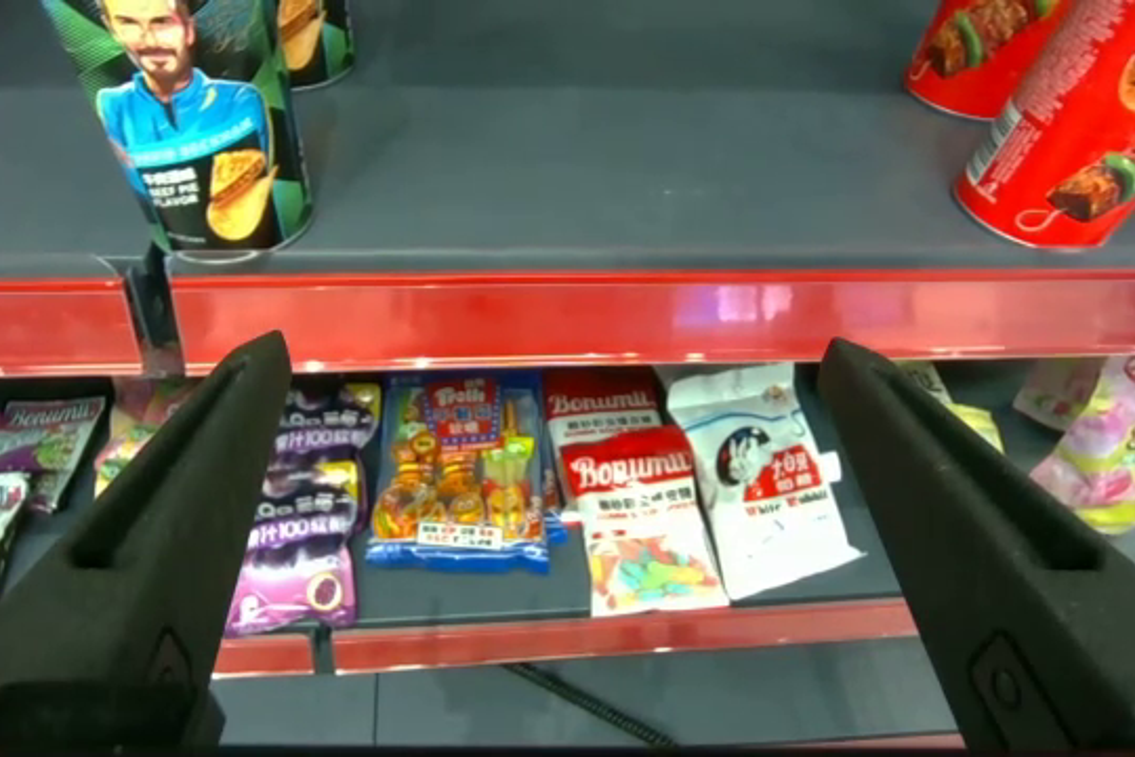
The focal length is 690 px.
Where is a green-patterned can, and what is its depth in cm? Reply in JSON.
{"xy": [183, 83], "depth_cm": 21.6}
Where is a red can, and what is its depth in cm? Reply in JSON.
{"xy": [1081, 150], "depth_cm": 26.9}
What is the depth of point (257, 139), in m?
0.240
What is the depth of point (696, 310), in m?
0.285
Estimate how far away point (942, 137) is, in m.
0.353
